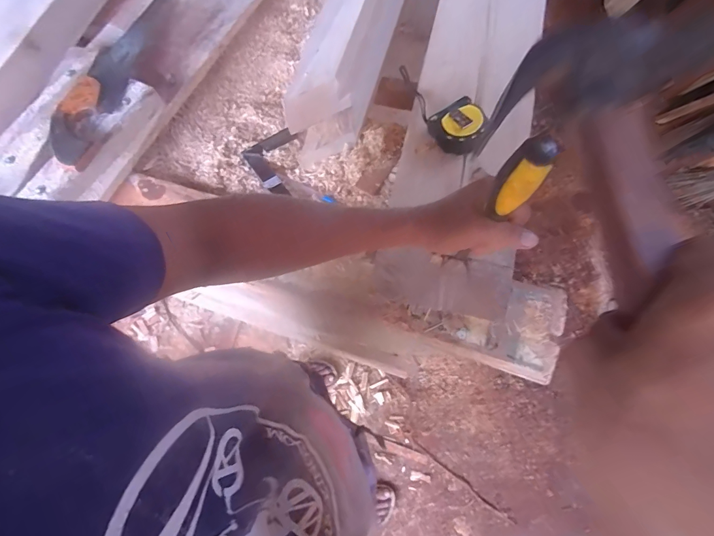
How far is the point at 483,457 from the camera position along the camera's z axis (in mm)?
1198

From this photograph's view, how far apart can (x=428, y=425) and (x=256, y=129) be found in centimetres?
103.0

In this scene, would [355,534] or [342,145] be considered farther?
[342,145]

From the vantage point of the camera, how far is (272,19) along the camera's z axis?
782mm

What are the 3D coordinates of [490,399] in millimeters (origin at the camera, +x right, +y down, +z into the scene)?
(436, 429, 1251)

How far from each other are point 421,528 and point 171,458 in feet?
3.964

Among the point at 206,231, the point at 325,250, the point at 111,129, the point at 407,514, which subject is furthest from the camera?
the point at 407,514

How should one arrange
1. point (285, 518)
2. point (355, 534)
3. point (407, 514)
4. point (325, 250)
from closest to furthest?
1. point (285, 518)
2. point (355, 534)
3. point (325, 250)
4. point (407, 514)

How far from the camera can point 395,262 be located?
48.5 cm

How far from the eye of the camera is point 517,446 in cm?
119.9

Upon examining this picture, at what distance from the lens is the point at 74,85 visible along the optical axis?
0.622m

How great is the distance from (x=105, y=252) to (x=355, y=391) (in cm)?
111.8

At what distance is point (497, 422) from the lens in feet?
4.023

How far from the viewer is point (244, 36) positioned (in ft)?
2.478

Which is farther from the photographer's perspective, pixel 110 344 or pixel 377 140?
pixel 377 140

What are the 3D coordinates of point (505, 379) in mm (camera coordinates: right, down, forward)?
(487, 364, 1256)

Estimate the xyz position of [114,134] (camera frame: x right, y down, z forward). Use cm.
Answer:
(-38.0, -21.0, 60.0)

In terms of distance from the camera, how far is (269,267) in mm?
385

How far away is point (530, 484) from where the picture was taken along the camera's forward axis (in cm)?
115.9

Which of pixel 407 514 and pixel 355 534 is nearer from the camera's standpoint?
pixel 355 534

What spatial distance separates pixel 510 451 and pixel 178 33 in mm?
1381

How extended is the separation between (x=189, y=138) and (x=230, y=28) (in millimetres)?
240

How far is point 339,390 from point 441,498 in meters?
0.445
